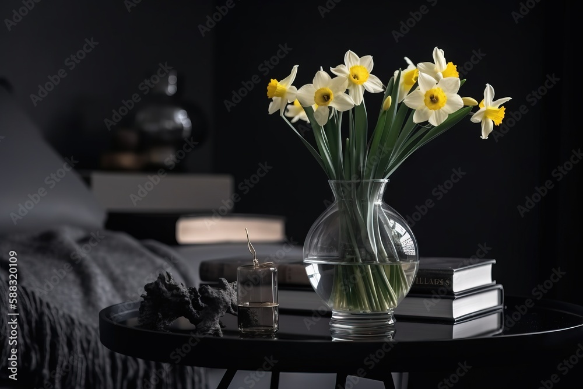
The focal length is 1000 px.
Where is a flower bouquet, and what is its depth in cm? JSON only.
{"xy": [365, 164], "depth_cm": 130.1}
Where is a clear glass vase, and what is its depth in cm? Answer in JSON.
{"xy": [360, 260], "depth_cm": 126.7}
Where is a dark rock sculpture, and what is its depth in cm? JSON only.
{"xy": [186, 304], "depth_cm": 133.3}
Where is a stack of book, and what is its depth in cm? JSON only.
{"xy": [418, 311], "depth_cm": 138.2}
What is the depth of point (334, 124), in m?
1.330
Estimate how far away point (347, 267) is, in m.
1.274
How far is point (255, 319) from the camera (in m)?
1.298
